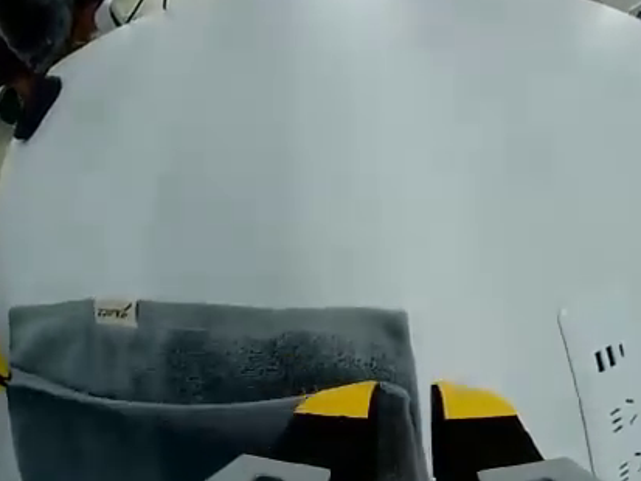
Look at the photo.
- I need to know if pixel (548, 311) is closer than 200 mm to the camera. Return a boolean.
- true
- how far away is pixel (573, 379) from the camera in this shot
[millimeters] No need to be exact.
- 126 mm
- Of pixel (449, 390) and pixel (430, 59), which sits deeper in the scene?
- pixel (430, 59)
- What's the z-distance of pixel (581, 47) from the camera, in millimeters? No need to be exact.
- 231 mm
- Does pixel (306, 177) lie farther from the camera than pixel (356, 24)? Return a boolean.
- false
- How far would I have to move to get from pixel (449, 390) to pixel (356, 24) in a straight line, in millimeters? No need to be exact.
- 299 mm
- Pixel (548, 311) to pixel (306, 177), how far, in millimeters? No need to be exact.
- 159 mm
